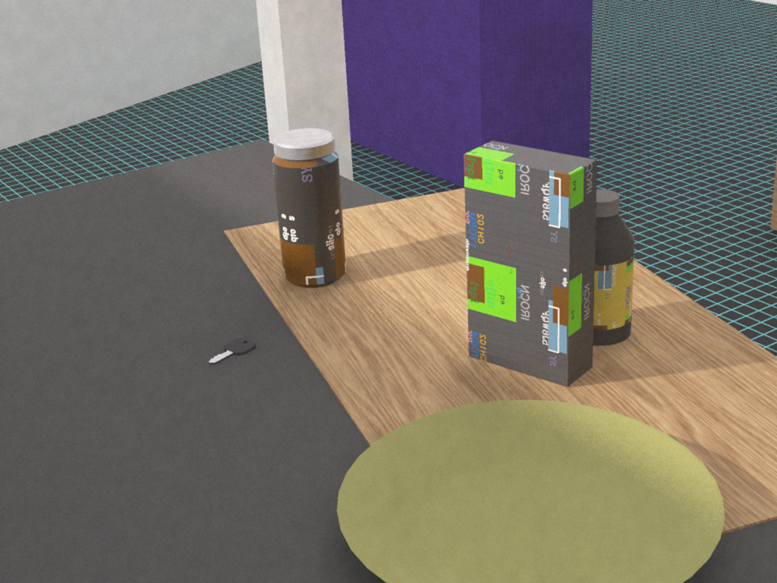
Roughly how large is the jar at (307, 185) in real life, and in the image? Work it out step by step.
Physical size ≈ 14.9 cm
Endpoints: (302, 128), (317, 287)
Apparent size = √((317 - 302)² + (287 - 128)²) = 160 px
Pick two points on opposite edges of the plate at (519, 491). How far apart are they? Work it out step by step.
Physical size ≈ 24.5 cm
Endpoints: (339, 491), (718, 491)
Apparent size = 718 - 339 = 379 px
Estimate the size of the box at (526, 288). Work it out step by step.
Physical size ≈ 18.2 cm
Endpoints: (525, 373), (530, 148)
Apparent size = √((530 - 525)² + (373 - 148)²) = 225 px
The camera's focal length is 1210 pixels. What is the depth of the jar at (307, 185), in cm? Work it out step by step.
Distance from the camera = focal length × physical size / apparent size = 1210 × 14.9 / 160 = 112.7 cm
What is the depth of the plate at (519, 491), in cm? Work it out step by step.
Distance from the camera = focal length × physical size / apparent size = 1210 × 24.5 / 379 = 78.2 cm
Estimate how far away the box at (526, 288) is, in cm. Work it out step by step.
Distance from the camera = focal length × physical size / apparent size = 1210 × 18.2 / 225 = 97.9 cm
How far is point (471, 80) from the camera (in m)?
3.70
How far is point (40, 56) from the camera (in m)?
4.59
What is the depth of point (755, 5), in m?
6.13
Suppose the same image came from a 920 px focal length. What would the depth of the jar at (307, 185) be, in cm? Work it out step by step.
Distance from the camera = focal length × physical size / apparent size = 920 × 14.9 / 160 = 85.7 cm
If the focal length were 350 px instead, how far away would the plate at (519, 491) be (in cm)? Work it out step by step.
Distance from the camera = focal length × physical size / apparent size = 350 × 24.5 / 379 = 22.6 cm
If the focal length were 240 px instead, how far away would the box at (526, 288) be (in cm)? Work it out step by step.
Distance from the camera = focal length × physical size / apparent size = 240 × 18.2 / 225 = 19.4 cm
